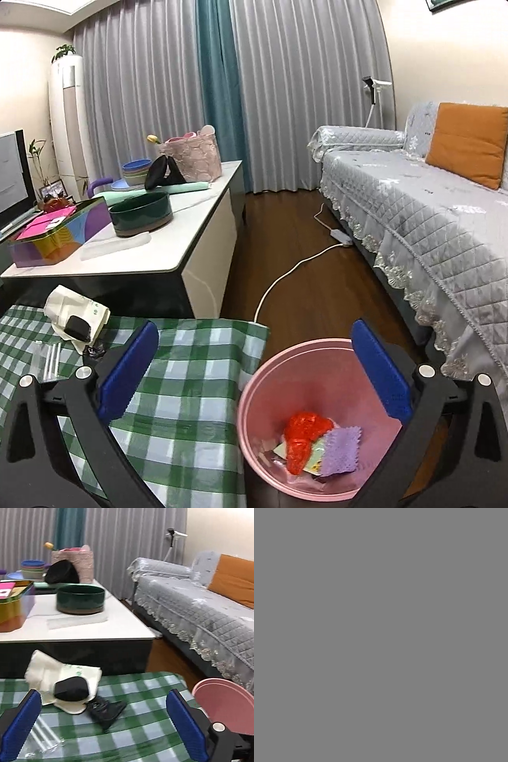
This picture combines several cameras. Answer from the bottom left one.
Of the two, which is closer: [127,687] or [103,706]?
[103,706]

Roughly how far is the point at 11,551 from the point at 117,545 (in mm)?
1301

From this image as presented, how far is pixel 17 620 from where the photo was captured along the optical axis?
326mm

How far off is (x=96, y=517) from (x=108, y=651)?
2051 millimetres

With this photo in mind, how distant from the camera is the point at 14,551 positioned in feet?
5.225

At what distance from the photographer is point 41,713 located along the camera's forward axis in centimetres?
26.8

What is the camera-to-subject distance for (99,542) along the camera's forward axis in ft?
6.329

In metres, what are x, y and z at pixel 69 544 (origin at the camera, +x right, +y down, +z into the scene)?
(-0.624, -1.053, 1.747)

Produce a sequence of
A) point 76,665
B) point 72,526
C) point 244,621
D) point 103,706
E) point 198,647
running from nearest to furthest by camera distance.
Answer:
point 103,706 → point 76,665 → point 244,621 → point 198,647 → point 72,526

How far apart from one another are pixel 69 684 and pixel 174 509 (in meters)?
2.662

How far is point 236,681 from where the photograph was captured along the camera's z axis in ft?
2.253

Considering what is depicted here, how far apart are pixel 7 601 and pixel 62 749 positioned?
0.296 meters

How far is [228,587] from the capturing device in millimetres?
1274

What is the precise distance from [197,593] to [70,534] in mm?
1508

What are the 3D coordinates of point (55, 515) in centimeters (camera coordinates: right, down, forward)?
(-77.6, -141.7, 157.5)

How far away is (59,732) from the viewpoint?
24.2 centimetres

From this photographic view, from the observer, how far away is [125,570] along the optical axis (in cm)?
218.6

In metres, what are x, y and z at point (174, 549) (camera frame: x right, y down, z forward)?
(0.666, -1.136, 2.109)

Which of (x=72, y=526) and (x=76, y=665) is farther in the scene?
(x=72, y=526)

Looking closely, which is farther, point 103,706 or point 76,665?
point 76,665

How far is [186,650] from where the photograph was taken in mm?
1066

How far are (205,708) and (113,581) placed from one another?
197.6cm

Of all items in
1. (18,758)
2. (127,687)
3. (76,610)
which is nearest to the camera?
(18,758)
